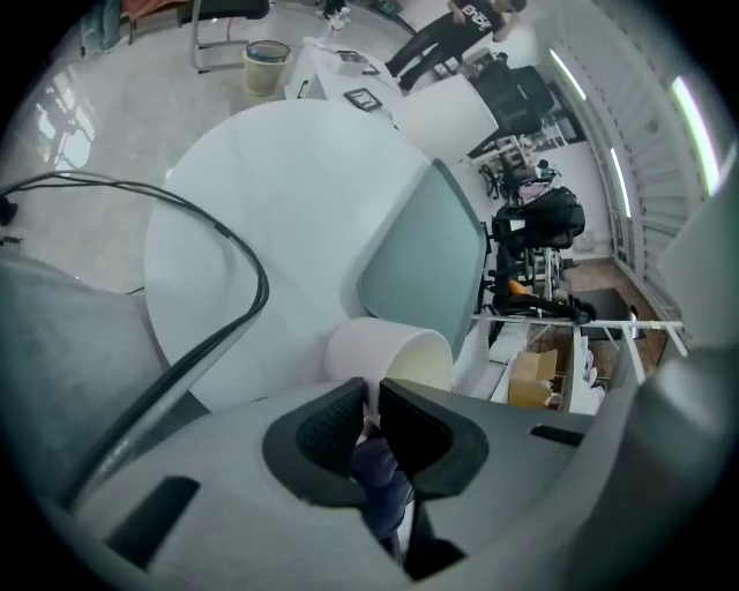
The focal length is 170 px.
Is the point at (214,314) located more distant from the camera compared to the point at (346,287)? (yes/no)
no
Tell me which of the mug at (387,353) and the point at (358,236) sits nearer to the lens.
the mug at (387,353)
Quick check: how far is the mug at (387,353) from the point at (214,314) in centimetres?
14.4 centimeters
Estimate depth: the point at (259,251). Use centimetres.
13.8 centimeters
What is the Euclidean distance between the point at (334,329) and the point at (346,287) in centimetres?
4.6 centimeters
